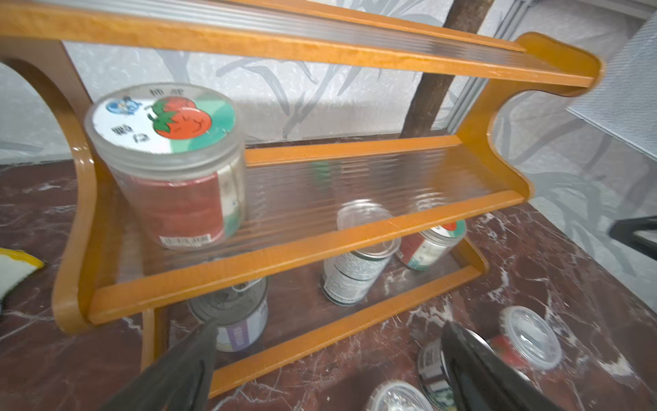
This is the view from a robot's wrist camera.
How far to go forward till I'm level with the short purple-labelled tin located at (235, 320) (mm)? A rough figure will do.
I'd say 79 mm.
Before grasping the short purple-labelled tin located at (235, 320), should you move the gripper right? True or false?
false
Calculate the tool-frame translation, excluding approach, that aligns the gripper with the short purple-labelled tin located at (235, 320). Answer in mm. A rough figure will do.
You'd move 82 mm to the left and 94 mm down.
